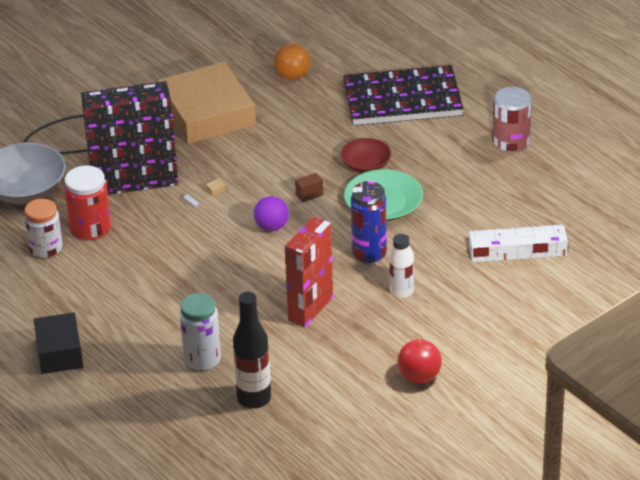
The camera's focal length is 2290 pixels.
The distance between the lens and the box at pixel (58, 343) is 4.03 m.
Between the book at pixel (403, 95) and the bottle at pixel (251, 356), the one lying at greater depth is the book.
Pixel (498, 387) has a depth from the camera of 3.99 m.
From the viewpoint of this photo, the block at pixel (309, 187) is 4.37 m away.
